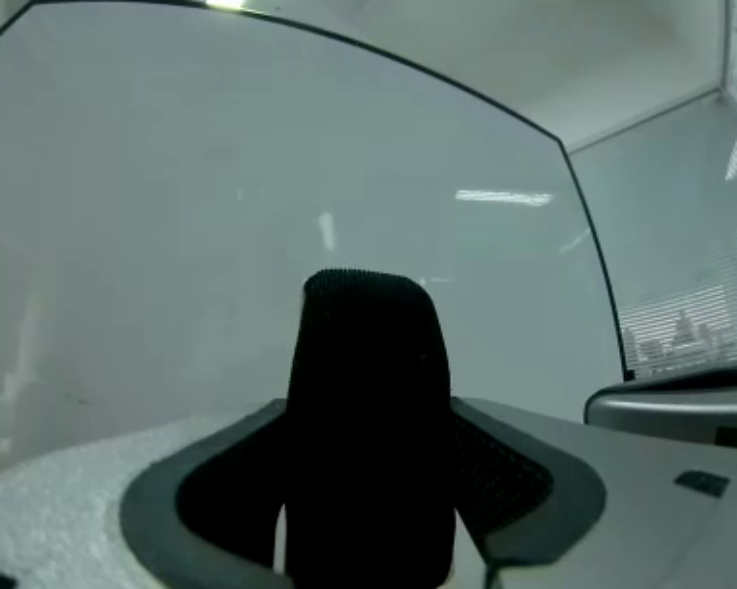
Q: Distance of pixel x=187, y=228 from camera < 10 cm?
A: No.
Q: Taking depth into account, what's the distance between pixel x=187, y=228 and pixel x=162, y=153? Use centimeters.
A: 8.8 cm.
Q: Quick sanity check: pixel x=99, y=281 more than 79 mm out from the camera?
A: Yes.
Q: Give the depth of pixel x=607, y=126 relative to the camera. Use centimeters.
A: 130.8 cm.
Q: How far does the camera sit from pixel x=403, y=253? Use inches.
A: 12.3 in.
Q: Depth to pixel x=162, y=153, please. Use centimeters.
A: 22.4 cm.
